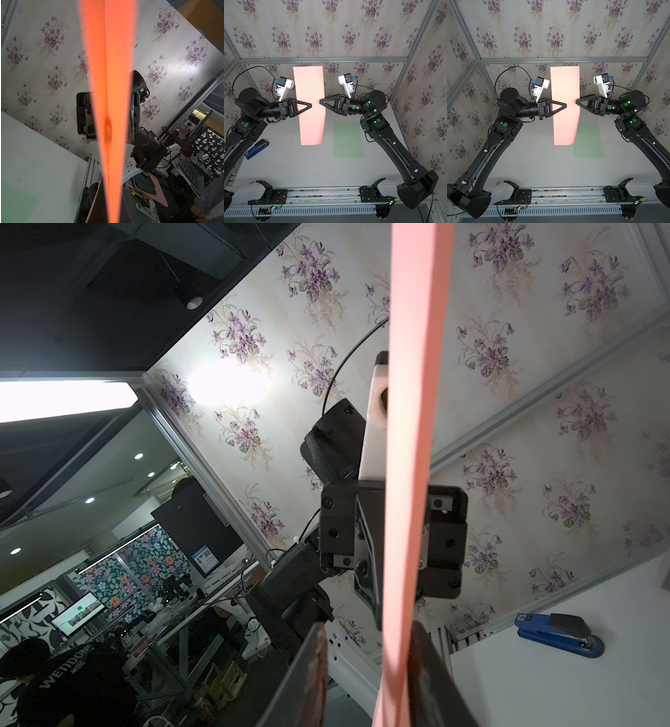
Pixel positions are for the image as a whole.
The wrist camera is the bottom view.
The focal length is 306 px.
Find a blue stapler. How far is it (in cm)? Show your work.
Location: (558, 634)
Opposite edges: (556, 647), (565, 614)
Apparent span = sqrt((565 - 556)**2 + (647 - 614)**2) = 34 px
Physical span ~ 6.9 cm
Depth = focal length * physical span / apparent span = 306 * 6.9 / 34 = 62.1 cm
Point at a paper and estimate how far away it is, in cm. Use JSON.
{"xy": [412, 382], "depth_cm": 5.8}
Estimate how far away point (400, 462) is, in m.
0.07
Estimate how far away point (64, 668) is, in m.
2.03
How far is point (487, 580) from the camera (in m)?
0.78
